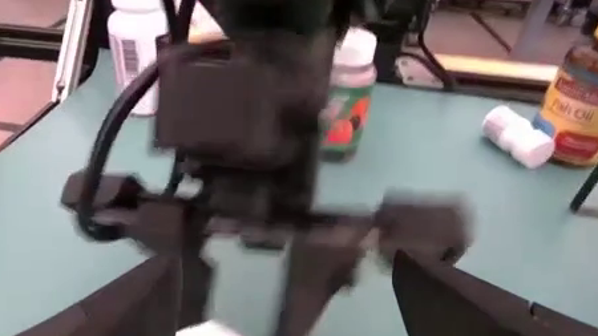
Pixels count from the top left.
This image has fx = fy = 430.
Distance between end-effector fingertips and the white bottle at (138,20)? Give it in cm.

37.7 cm

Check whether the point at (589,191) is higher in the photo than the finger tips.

yes

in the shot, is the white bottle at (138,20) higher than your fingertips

yes

